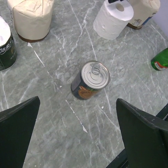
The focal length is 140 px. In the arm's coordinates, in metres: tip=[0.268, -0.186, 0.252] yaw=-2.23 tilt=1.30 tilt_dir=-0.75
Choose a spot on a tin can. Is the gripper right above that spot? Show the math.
Tin can: at (90, 80)
Where the gripper would land: (51, 125)
Gap right in the picture ≈ 0.066 m
Gap up in the picture ≈ 0.093 m
Picture right, in the arm's axes = (cos(yaw), sin(yaw)) = (cos(-2.23), sin(-2.23)) = (-0.612, -0.790)
Picture up, in the arm's axes = (-sin(yaw), cos(yaw)) = (0.790, -0.612)
Move = gap right × picture right + gap up × picture up = 0.066 × (-0.612, -0.790) + 0.093 × (0.790, -0.612) = (0.033, -0.109) m
Goal = tip + move = (0.268, -0.186) + (0.033, -0.109) = (0.301, -0.295) m
Length of the move = √(0.033² + (-0.109)²) = 0.114 m
Lined up (within 0.02 m)? 0.114 ≥ 0.02, so no
